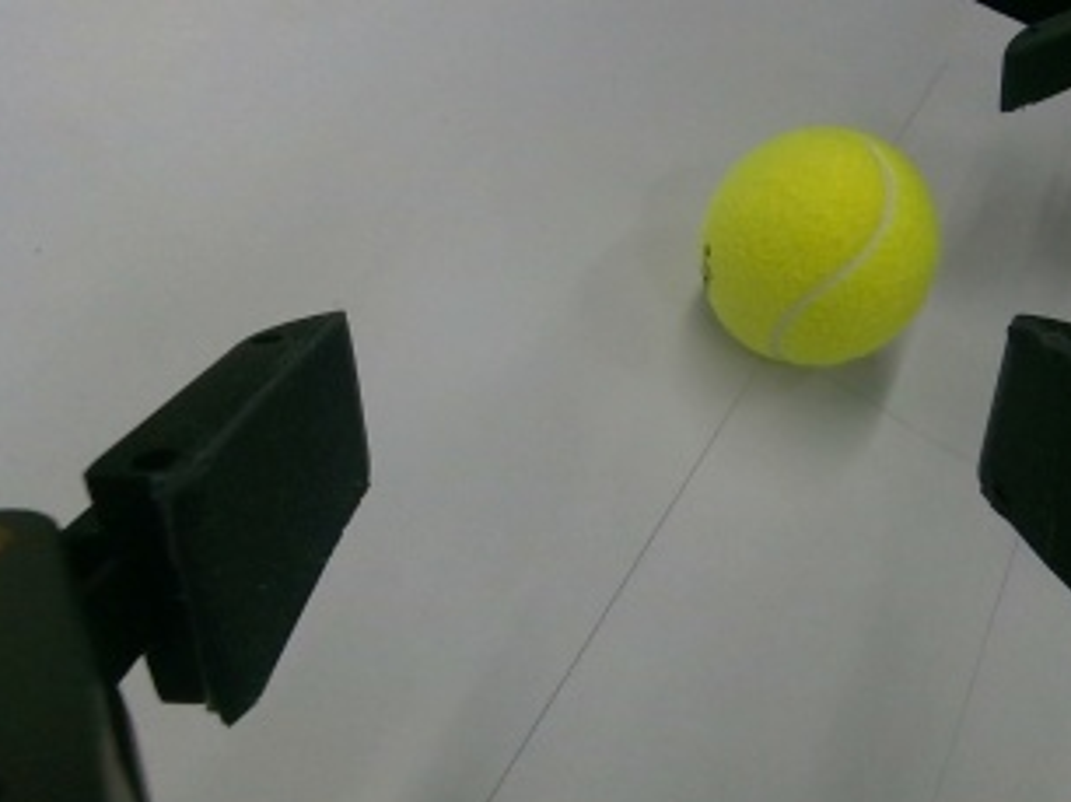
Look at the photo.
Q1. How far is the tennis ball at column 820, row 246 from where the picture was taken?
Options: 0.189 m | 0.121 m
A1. 0.189 m

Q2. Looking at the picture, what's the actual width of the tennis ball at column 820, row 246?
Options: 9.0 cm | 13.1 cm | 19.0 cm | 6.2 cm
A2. 6.2 cm

